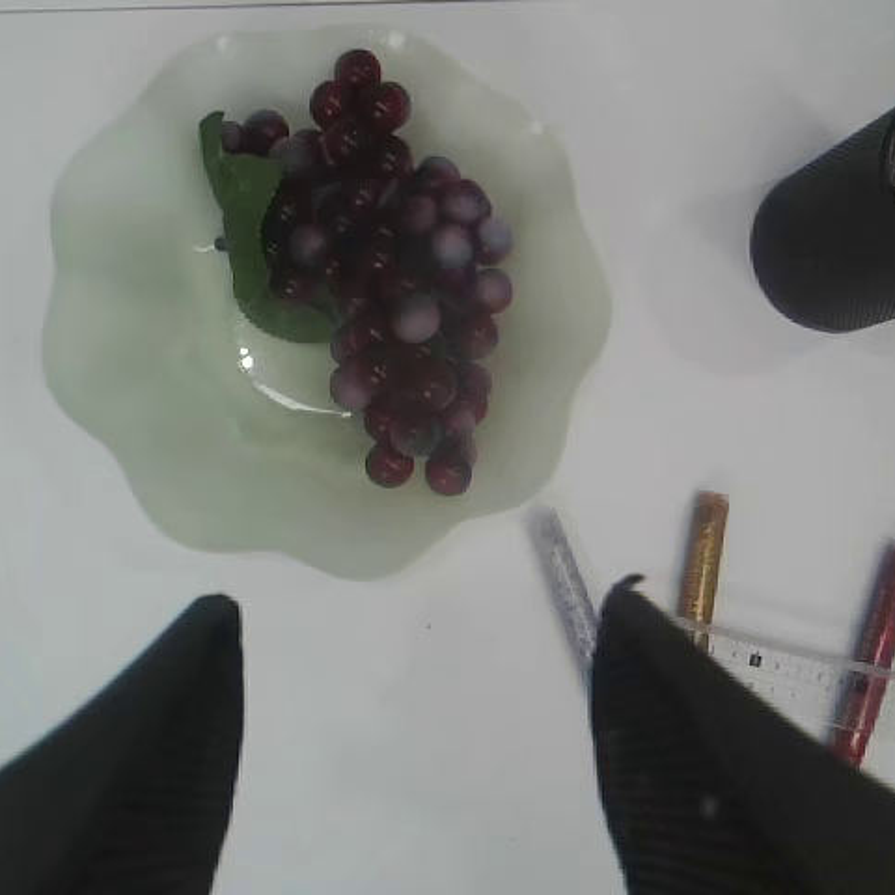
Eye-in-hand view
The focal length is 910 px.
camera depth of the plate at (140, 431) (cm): 35.5
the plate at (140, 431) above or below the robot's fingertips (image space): above
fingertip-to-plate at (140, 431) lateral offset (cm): left by 10.4
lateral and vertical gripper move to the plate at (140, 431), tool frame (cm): left by 10.4, down by 6.0
